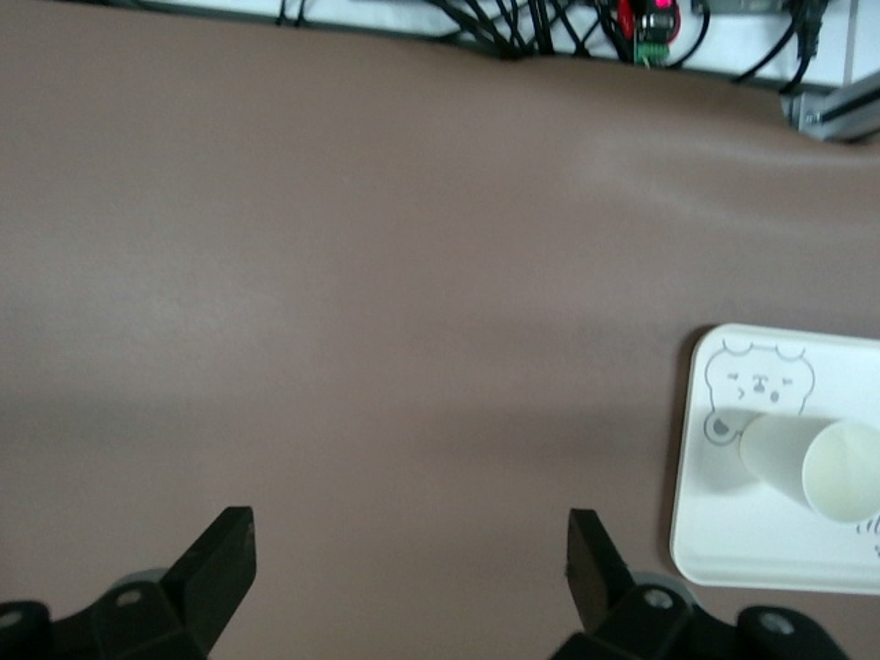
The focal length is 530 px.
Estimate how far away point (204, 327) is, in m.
0.41
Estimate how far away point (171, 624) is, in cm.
9.9
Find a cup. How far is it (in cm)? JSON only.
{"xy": [820, 461], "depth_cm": 37.5}
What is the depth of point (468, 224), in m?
0.43
